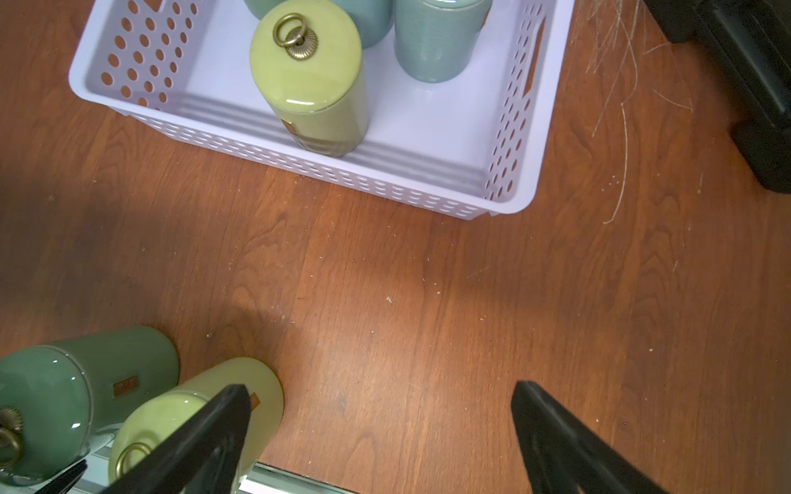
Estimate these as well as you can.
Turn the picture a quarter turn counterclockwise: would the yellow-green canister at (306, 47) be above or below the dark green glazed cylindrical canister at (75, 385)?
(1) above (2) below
(1) above
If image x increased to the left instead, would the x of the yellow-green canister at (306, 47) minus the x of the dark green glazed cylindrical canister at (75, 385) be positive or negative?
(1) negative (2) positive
(1) negative
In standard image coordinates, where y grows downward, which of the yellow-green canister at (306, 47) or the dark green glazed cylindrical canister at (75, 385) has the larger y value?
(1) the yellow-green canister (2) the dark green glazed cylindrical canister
(2) the dark green glazed cylindrical canister
